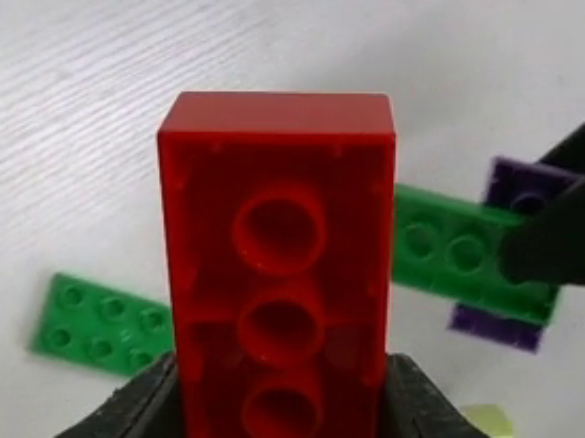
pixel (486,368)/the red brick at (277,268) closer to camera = the red brick at (277,268)
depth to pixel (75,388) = 32cm
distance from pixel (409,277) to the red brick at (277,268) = 16cm
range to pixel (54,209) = 32cm
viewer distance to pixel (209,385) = 13cm
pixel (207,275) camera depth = 12cm
